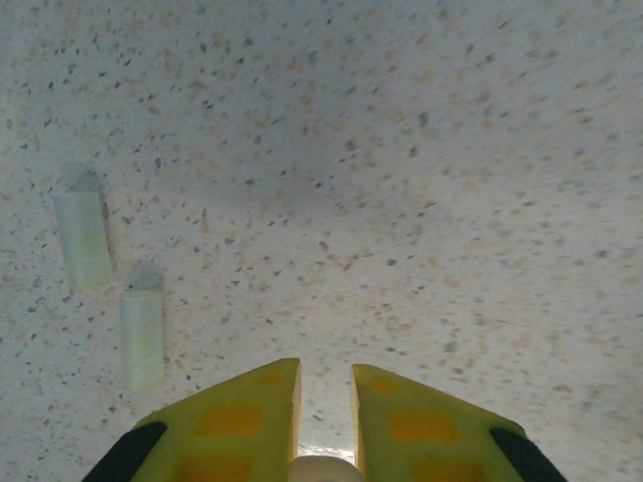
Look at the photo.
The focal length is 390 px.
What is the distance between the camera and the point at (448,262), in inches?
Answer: 5.6 inches
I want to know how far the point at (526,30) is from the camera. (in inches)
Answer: 5.2 inches
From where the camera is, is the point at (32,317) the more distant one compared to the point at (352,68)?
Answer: Yes
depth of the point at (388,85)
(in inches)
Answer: 5.4 inches
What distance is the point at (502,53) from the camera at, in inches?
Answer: 5.2 inches
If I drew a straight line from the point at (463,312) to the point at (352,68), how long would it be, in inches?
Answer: 3.8 inches
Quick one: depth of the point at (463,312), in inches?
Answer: 5.7 inches
